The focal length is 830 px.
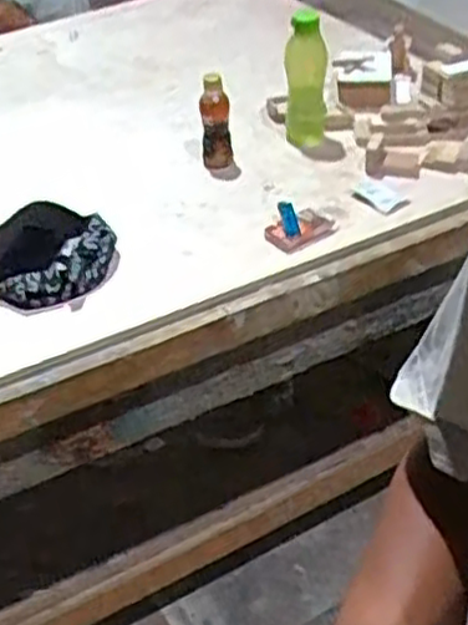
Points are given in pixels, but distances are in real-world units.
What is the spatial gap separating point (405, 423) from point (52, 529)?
80.5 cm

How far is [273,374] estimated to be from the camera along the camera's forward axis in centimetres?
129.1

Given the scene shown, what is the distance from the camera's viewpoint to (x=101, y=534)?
1848 mm

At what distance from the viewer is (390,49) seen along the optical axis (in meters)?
1.54

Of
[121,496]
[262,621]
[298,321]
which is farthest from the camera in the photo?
[121,496]

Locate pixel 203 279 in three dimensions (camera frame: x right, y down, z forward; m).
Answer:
(-0.044, -0.046, 1.210)

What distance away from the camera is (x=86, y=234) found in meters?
1.20

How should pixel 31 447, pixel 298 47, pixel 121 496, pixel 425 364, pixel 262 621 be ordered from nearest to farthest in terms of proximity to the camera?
pixel 425 364, pixel 31 447, pixel 298 47, pixel 262 621, pixel 121 496

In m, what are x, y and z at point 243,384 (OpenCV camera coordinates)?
(0.014, 0.110, 1.270)

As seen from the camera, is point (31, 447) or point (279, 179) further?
point (279, 179)

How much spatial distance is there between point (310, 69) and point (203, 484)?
3.097ft

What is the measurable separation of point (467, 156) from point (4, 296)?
744 mm

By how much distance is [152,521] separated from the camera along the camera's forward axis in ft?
6.25

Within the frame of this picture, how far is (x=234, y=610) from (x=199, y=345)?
68.1cm

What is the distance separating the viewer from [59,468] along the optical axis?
45.83 inches

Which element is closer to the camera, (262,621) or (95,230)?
(95,230)

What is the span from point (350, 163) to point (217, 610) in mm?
865

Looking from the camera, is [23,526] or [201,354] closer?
[201,354]

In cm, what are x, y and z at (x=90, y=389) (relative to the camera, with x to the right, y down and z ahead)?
(-19.1, 10.2, 109.9)

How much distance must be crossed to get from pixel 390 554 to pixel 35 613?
1.11m

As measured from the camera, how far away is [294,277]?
1196 millimetres

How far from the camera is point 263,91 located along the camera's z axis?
1538 millimetres

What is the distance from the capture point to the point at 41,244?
46.90 inches
